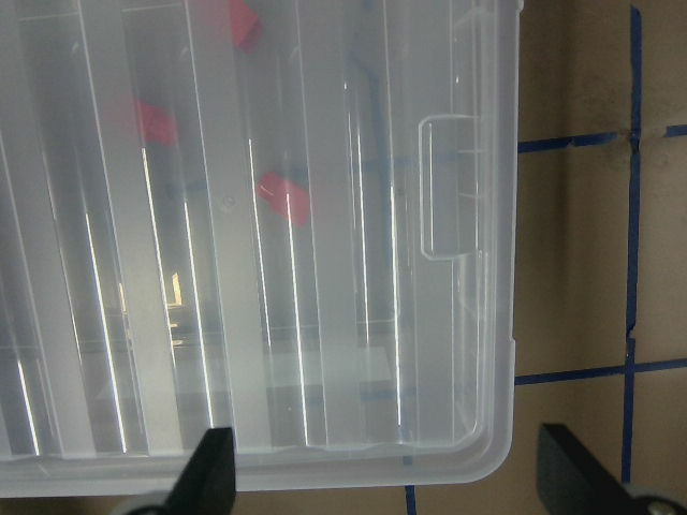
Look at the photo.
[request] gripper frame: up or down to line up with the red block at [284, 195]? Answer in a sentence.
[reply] To aim directly at the red block at [284, 195], the end effector must shift, in its own frame, up.
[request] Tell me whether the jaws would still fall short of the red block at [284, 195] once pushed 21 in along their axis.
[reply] no
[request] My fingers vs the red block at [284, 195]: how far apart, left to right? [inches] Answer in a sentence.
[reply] The side offset from the fingertips to the red block at [284, 195] works out to 2.3 in to the left.
